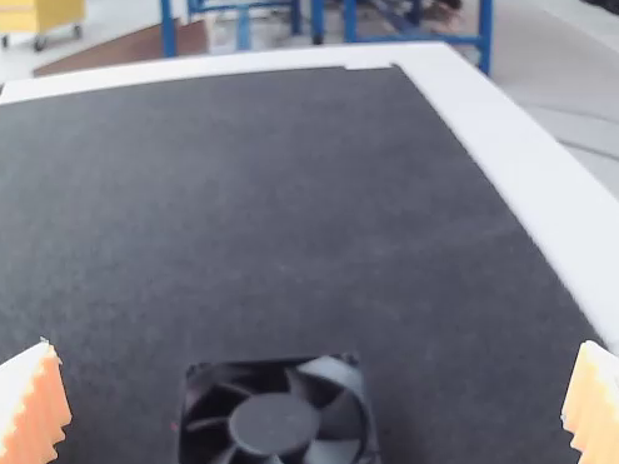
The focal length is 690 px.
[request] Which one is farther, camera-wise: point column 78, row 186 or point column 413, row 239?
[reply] Point column 78, row 186 sits farther back.
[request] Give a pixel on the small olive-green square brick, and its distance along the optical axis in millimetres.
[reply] I can't see the small olive-green square brick here.
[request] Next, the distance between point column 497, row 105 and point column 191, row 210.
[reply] Straight line: 456 mm.
